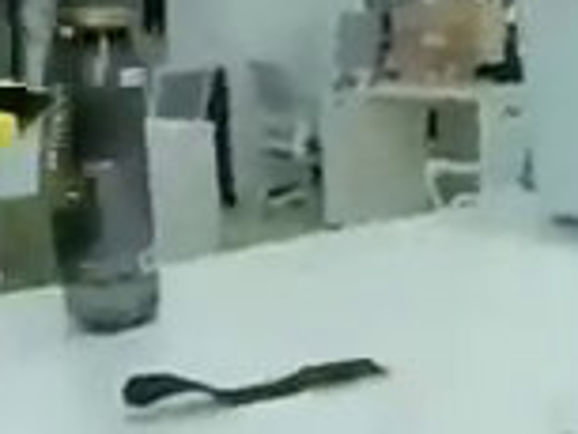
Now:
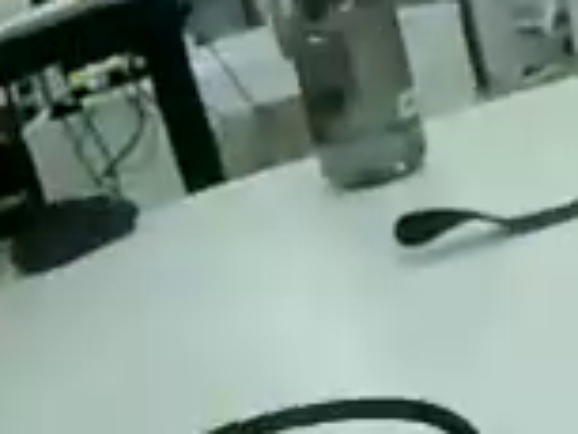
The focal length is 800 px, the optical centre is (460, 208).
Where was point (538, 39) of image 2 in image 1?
[287, 162]
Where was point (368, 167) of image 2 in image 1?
[106, 311]
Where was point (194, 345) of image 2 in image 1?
out of view
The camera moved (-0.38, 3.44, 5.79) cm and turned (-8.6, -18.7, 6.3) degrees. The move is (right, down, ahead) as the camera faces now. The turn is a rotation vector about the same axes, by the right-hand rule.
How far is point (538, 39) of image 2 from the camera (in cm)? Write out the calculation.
Match in image 1: (287, 162)
Lens distortion: small
With the camera's turn undone = (287, 162) rotated by (8.6, 18.7, -6.3) degrees = (540, 46)
Parallax in y = 46 - 39 = 7 px, too small to triangulate
Estimated depth ≈ 471.7 cm
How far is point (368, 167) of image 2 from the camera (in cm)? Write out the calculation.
Match in image 1: (106, 311)
Lens distortion: too large to triangulate
Estimated depth ≈ 50.5 cm
